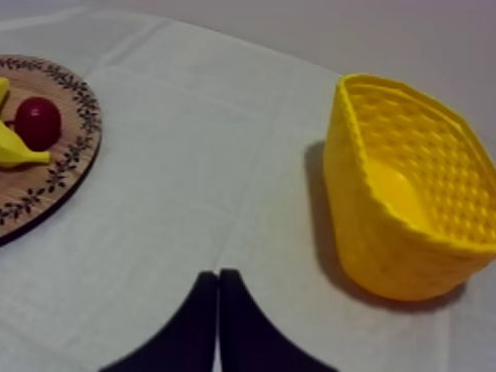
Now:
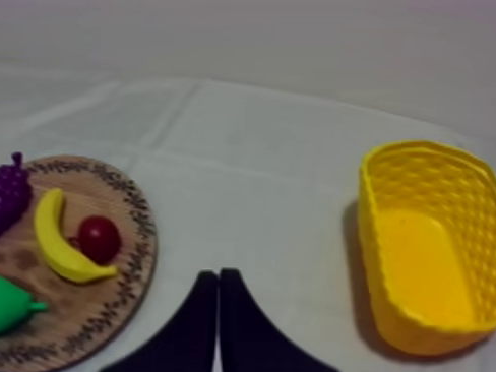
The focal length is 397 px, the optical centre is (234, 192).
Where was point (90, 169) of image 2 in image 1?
[43, 69]
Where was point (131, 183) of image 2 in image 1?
[84, 85]
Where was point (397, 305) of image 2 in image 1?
[381, 202]
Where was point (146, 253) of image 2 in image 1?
[87, 146]
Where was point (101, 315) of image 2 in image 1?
[21, 201]
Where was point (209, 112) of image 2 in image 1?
[176, 45]
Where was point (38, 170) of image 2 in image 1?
out of view
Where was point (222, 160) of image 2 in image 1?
[182, 83]
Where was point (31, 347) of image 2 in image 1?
out of view
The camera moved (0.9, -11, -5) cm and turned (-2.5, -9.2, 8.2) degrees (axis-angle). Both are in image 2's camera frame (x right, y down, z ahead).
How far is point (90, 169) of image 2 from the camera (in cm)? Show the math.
Match in image 1: (43, 69)
Lens distortion: too large to triangulate
Depth by eye ≈ 50.7 cm
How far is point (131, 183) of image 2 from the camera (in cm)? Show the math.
Match in image 1: (84, 85)
Lens distortion: too large to triangulate
Depth by eye ≈ 49.0 cm
